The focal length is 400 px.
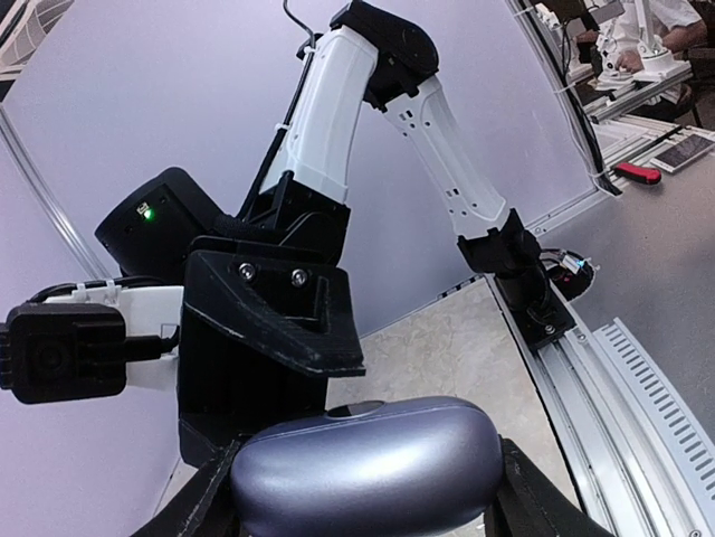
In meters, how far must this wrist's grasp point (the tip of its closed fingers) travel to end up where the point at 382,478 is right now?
0.030

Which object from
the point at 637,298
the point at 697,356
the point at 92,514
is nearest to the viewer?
the point at 697,356

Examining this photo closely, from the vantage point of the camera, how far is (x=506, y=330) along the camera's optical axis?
522 millimetres

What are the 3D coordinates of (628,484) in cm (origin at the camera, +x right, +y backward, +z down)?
(23.3, -24.9, 18.6)

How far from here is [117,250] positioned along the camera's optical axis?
0.203m

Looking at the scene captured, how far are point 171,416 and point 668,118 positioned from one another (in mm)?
1623

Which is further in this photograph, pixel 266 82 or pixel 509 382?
pixel 266 82

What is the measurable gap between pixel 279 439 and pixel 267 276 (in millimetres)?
77

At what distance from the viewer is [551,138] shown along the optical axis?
63.7 cm

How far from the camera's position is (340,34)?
315 mm

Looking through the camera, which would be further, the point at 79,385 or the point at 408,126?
the point at 408,126

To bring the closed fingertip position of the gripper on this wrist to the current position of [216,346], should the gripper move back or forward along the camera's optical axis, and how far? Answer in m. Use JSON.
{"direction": "forward", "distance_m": 0.054}

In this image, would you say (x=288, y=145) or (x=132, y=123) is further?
(x=132, y=123)

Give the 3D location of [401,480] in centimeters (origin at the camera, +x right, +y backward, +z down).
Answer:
(0.8, -6.6, 3.9)

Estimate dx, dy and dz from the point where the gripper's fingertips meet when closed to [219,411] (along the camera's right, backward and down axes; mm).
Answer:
(-59, -55, 8)

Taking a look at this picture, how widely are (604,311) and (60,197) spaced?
3.509 feet

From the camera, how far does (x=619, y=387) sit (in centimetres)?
33.4

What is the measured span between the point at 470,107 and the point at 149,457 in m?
0.935

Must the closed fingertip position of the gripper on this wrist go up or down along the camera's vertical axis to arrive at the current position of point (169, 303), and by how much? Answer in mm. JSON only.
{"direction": "up", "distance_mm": 35}

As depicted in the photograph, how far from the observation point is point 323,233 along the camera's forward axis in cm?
26.7

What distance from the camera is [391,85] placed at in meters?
0.386

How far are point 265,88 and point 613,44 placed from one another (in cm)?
105.4

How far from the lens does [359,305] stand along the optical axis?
0.802m

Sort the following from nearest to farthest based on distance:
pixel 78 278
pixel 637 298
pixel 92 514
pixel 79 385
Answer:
pixel 79 385 < pixel 637 298 < pixel 92 514 < pixel 78 278

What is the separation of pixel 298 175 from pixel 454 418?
8.97 inches

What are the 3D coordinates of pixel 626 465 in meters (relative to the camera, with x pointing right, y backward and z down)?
(0.238, -0.265, 0.175)

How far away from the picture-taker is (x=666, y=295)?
0.375 metres
